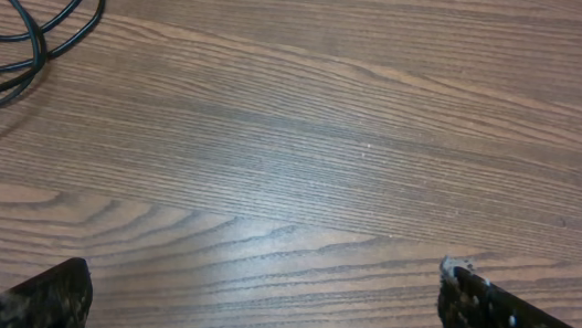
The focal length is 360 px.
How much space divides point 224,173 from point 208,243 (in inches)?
2.22

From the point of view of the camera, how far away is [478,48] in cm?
38.5

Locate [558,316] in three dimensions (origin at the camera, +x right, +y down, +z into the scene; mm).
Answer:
(231, 132, 325)

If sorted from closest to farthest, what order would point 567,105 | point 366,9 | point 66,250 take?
point 66,250 < point 366,9 < point 567,105

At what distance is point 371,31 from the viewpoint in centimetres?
36.0

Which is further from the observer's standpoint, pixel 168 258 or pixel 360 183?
pixel 360 183

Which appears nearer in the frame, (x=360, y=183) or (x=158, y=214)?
(x=158, y=214)

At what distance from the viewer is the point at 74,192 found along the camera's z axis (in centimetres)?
26.2

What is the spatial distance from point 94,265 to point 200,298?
0.264 feet

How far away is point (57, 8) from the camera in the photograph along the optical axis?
29.4 centimetres

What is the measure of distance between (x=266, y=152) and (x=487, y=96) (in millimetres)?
237

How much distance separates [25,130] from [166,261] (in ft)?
0.489

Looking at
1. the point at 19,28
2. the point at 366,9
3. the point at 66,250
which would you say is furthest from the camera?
the point at 366,9

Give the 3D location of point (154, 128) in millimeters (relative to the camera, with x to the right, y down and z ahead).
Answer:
(-112, -29, 287)

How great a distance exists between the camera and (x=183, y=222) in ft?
0.901

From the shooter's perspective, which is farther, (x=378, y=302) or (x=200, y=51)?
(x=200, y=51)

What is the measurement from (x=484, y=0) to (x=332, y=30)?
191 millimetres

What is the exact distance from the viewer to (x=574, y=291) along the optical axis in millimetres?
335

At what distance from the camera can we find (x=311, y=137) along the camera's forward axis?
0.316m

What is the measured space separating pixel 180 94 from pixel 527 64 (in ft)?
1.192

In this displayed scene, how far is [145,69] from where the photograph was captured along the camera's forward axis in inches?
11.73

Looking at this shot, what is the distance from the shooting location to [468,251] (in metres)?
0.322

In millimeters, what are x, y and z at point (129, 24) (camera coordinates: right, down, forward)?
(-143, -123, 305)
